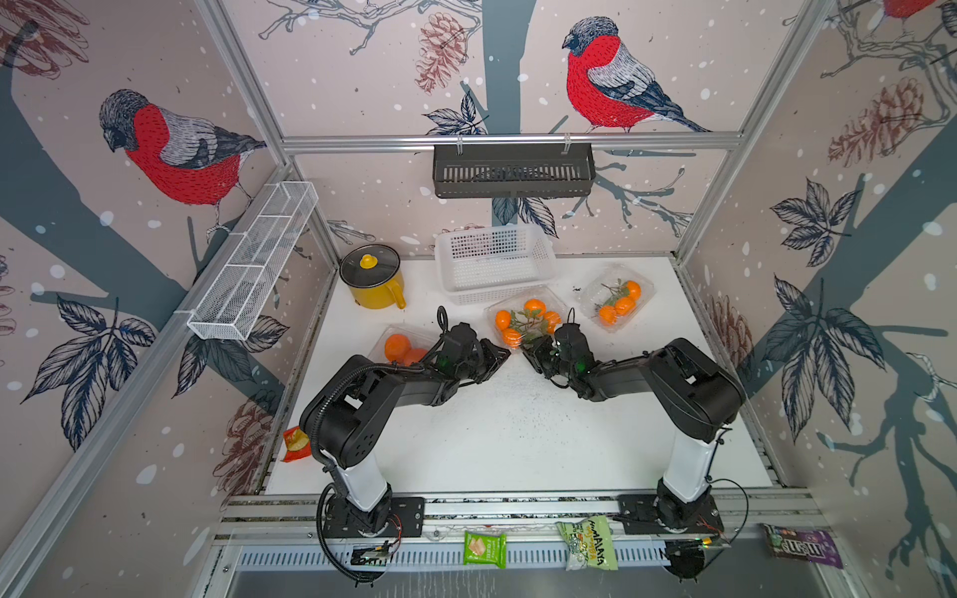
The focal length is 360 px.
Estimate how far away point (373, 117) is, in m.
0.920
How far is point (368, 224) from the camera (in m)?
1.173
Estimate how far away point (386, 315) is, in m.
1.093
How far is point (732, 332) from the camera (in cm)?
100.2
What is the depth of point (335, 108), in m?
0.902
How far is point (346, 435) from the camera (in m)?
0.466
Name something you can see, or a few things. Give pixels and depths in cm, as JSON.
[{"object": "purple candy packet", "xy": [818, 546], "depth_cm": 69.9}, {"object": "green snack packet small", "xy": [478, 548], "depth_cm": 69.9}, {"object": "black hanging wire shelf", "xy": [459, 173], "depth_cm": 95.6}, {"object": "green snack packet large", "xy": [591, 543], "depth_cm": 70.6}]
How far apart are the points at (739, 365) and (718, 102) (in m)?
0.689
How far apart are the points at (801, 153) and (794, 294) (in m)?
0.298
